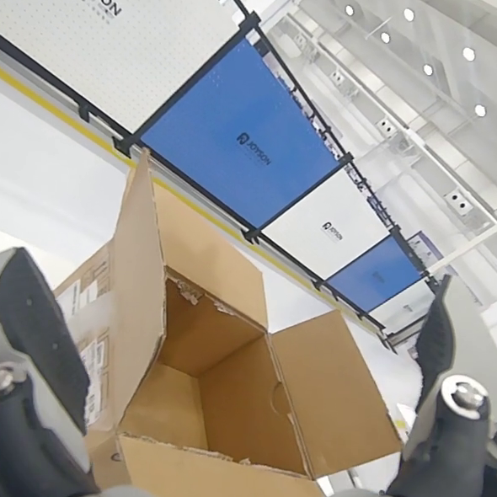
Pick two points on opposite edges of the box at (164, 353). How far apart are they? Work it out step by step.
Physical size ≈ 39.8 cm
Opposite edges: (70, 277), (315, 477)
Size in pixels = √((315 - 70)² + (477 - 277)²) = 316 px
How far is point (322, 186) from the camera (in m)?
3.621
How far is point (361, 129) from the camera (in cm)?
794.2
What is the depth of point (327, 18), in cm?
850.6
